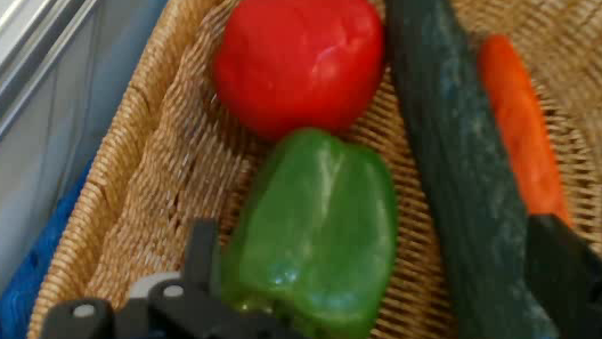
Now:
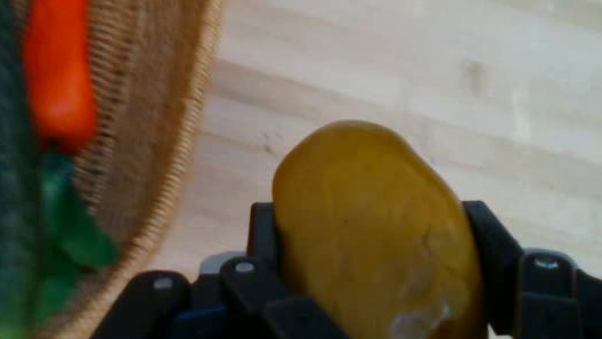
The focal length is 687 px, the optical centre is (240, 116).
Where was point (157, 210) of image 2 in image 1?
out of view
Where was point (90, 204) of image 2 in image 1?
out of view
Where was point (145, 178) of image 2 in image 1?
out of view
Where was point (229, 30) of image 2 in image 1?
out of view
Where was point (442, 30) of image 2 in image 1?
out of view
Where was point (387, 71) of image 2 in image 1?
out of view
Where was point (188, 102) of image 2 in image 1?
out of view
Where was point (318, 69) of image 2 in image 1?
out of view
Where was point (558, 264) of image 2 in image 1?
out of view
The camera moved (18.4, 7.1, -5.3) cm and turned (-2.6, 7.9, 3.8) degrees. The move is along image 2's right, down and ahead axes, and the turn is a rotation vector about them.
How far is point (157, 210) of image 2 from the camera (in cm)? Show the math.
In image 1: out of view, so can't triangulate
Depth by eye ≈ 28.9 cm
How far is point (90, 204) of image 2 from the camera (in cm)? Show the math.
In image 1: out of view, so can't triangulate
Depth by eye ≈ 36.0 cm
